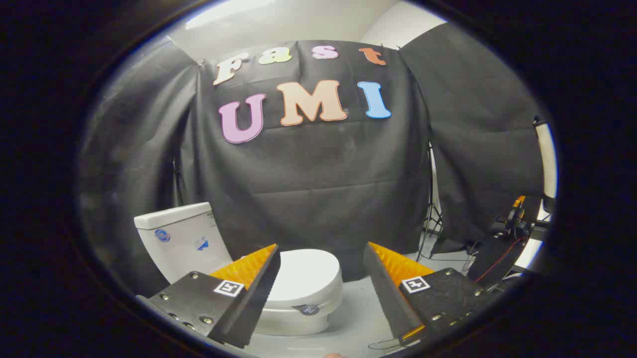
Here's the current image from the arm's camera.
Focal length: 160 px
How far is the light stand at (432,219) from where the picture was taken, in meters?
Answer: Roughly 0.898 meters
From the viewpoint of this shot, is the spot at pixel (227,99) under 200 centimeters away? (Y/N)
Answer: Y
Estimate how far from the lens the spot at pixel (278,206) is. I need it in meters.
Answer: Roughly 0.820 meters
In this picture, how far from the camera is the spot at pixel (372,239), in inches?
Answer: Roughly 33.0 inches
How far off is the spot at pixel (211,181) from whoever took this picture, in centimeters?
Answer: Roughly 78.9 centimeters
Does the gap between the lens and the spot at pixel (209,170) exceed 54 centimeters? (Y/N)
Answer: Y
